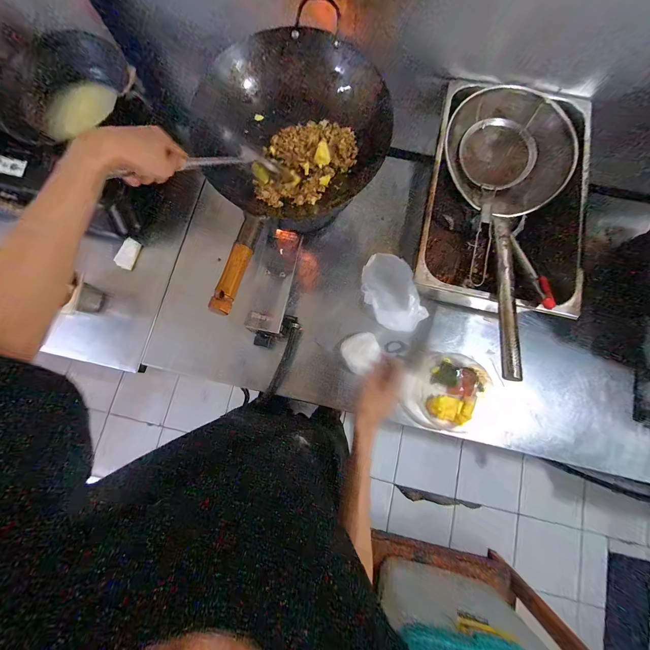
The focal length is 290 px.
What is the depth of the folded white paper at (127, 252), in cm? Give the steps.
Edges: (136, 240), (120, 268)
True size ~ 8.0 cm
Apparent size = sqrt((136 - 120)**2 + (268 - 240)**2) = 32 px
Depth = focal length * true size / apparent size = 290 * 8.0 / 32 = 72.5 cm
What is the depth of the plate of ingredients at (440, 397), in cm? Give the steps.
Edges: (402, 387), (491, 387)
True size ~ 20.3 cm
Apparent size = 491 - 402 = 89 px
Depth = focal length * true size / apparent size = 290 * 20.3 / 89 = 66.1 cm
